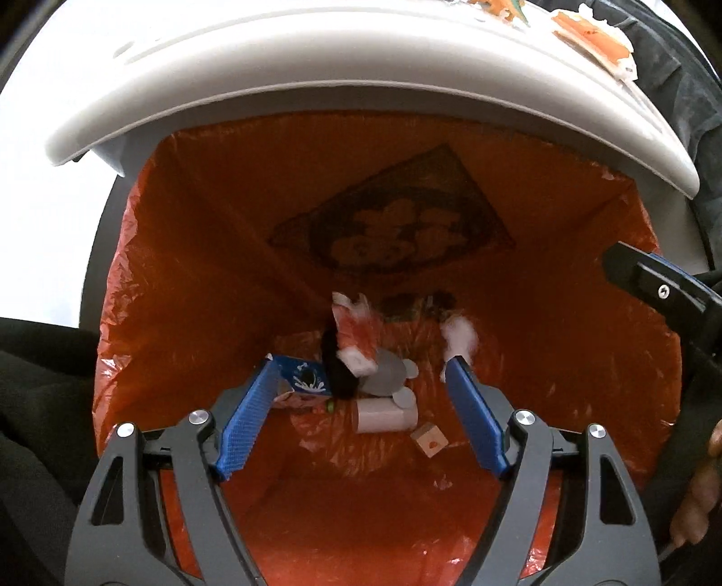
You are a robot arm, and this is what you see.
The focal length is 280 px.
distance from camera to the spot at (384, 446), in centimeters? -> 33 cm
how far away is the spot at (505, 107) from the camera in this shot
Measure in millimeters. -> 96 mm
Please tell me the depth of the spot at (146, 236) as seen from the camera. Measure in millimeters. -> 108 mm
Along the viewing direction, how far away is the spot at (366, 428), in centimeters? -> 31 cm
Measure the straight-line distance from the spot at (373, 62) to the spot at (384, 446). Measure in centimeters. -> 39 cm
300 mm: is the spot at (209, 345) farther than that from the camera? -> no
